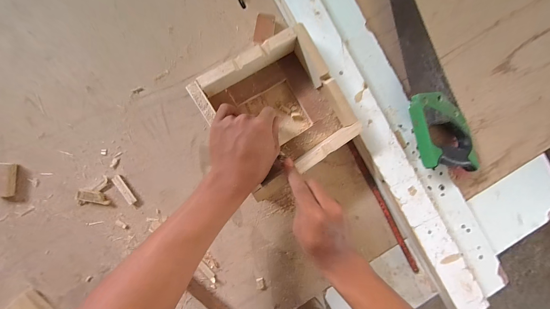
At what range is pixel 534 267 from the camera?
1.227 metres

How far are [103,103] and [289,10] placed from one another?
342mm

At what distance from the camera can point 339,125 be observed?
394 millimetres

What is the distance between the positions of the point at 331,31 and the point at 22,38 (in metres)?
0.504

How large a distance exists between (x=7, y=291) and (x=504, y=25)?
3.258 feet

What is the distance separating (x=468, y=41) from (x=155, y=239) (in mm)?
604

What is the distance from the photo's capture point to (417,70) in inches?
15.90

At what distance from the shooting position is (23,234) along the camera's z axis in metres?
0.377

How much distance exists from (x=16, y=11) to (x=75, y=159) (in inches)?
10.30

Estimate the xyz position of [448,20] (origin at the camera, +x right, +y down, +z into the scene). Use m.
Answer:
(0.324, -0.251, 0.432)

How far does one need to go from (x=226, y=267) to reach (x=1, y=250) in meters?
0.363

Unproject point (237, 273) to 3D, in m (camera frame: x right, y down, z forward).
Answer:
(-0.065, 0.208, 0.404)

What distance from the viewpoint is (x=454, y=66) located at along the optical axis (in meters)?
0.431

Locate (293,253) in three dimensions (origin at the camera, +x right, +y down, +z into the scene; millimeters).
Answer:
(33, 175, 407)

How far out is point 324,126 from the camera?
39.5cm

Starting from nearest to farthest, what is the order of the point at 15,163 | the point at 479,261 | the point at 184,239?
the point at 184,239 → the point at 15,163 → the point at 479,261

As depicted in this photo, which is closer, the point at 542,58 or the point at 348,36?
the point at 348,36

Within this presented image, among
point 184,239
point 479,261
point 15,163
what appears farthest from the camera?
point 479,261

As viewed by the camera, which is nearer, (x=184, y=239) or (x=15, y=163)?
(x=184, y=239)

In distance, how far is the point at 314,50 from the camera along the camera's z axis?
1.133 ft

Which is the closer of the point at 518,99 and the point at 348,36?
the point at 348,36

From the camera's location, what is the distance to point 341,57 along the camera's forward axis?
0.379 m

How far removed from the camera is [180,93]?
1.297 feet
